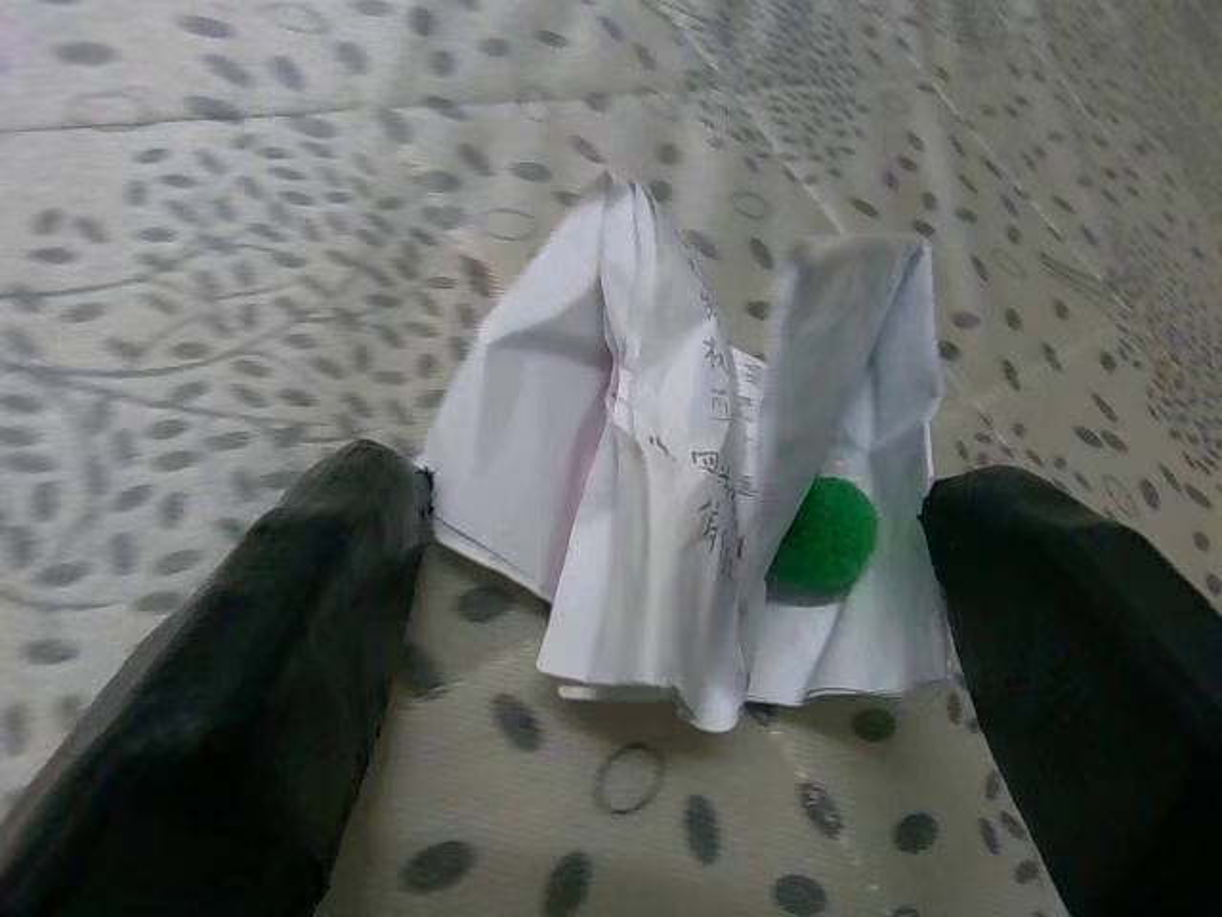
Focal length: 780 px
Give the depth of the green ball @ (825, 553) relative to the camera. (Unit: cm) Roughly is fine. 11cm
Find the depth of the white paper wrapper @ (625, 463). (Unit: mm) 103mm
